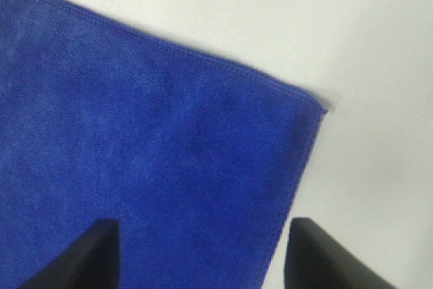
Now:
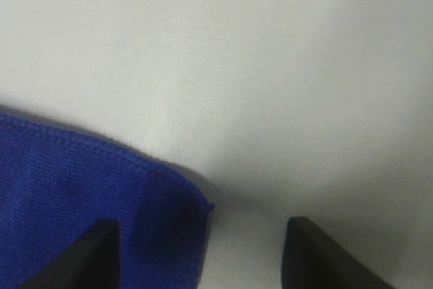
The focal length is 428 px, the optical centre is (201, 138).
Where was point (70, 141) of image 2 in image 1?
[230, 68]
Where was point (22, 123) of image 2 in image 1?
[198, 55]
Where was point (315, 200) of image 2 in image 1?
[393, 112]
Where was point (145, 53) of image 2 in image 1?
[289, 12]
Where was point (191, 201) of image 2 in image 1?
[309, 110]
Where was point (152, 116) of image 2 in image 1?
[288, 53]
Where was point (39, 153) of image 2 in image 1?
[207, 75]
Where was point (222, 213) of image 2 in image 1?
[328, 120]
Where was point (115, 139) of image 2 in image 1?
[260, 68]
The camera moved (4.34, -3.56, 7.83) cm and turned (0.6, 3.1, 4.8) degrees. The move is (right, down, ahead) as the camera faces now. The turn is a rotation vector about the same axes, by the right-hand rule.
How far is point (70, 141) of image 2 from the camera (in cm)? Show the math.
Same point in image 1: (230, 68)
Lens distortion: small
With the camera's turn undone = (230, 68) rotated by (-0.6, -3.1, -4.8) degrees = (201, 72)
Parallax in x = 201 − 70 = 131 px
Pixels from centre = 201 − 201 = 0 px
Depth = (focal length × move right − pixels from centre × move ahead) ÷ parallax = (428 × 4.34 − 0 × 7.83) ÷ 131 = (1857.52 − 0) ÷ 131 = 1857.52 ÷ 131 = 14.2 cm
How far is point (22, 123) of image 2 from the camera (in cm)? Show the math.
Same point in image 1: (198, 55)
Lens distortion: small
With the camera's turn undone = (198, 55) rotated by (-0.6, -3.1, -4.8) degrees = (168, 61)
Parallax in x = 168 − 22 = 146 px
Pixels from centre = 168 − 201 = -33 px
Depth = (focal length × move right − pixels from centre × move ahead) ÷ parallax = (428 × 4.34 − (-33) × 7.83) ÷ 146 = (1857.52 − (-258.39)) ÷ 146 = 2115.91 ÷ 146 = 14.5 cm
